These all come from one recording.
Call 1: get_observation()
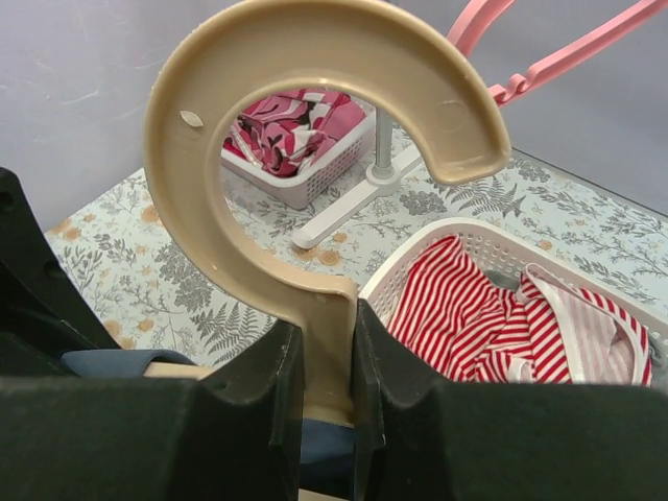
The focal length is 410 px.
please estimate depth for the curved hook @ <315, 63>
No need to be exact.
74 mm.
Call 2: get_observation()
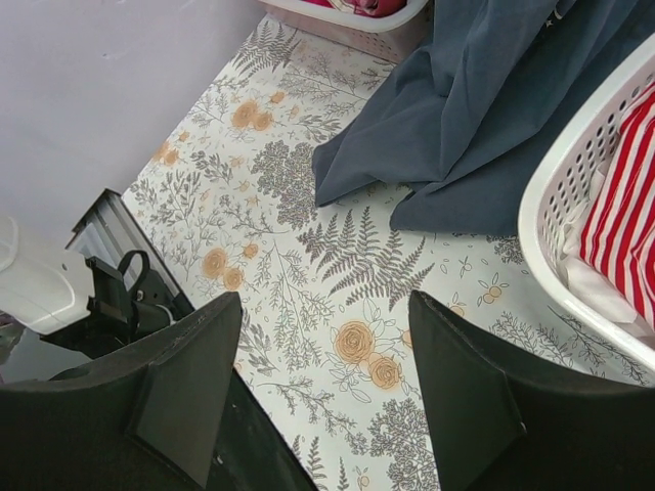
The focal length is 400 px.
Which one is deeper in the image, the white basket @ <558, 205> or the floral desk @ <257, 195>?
The floral desk.
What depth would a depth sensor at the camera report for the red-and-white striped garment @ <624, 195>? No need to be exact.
269 mm.
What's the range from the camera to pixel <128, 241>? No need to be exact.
600 mm.
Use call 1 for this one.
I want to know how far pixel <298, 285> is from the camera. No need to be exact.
102 mm.
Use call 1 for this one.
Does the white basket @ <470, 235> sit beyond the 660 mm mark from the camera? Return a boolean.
False
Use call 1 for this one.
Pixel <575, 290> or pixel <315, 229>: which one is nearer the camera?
Pixel <575, 290>.
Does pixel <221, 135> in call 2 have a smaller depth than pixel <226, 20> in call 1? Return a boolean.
False
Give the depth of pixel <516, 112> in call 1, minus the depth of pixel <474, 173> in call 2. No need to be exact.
342 mm.
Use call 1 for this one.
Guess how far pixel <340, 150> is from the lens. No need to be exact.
585 mm.
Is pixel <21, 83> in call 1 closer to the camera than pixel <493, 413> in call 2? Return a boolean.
False
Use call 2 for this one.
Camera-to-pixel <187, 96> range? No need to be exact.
650 mm.
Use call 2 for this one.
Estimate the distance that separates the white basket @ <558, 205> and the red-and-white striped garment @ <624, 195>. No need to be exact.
40 mm.
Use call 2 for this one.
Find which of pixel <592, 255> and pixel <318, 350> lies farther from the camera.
Pixel <318, 350>.
